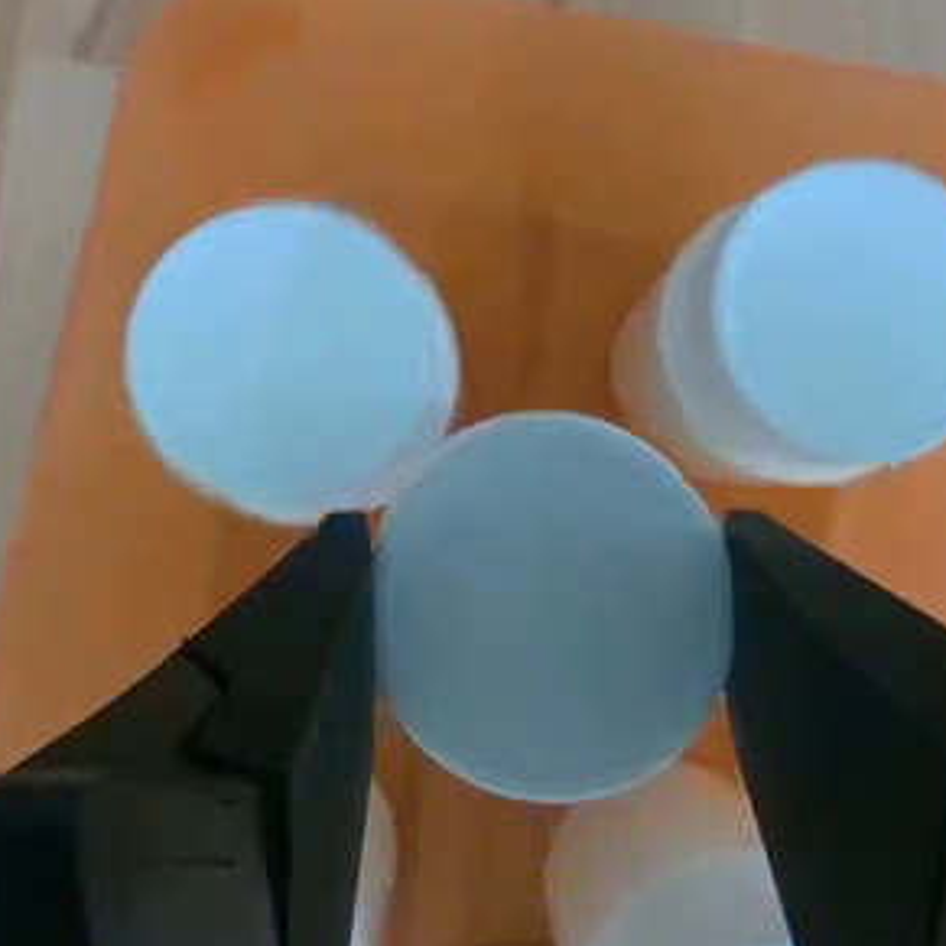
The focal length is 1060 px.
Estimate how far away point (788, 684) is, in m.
0.082
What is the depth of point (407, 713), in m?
0.100
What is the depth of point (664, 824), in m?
0.151
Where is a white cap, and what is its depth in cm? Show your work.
Pixel: (551, 570)
Endpoints: (552, 414), (552, 801)
Size in the image = 801 − 414 = 387 px
Physical size ≈ 3.6 cm
Distance = focal length × physical size ÷ size in the image = 1060 × 3.6 ÷ 387 = 9.9 cm
